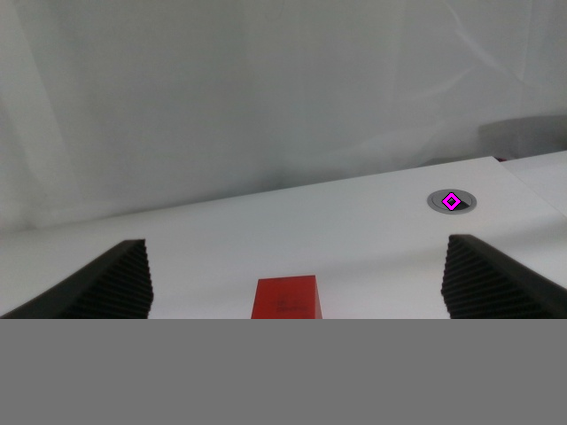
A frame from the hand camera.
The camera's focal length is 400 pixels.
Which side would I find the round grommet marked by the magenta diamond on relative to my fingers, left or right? Right.
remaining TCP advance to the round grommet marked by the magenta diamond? 35.8 cm.
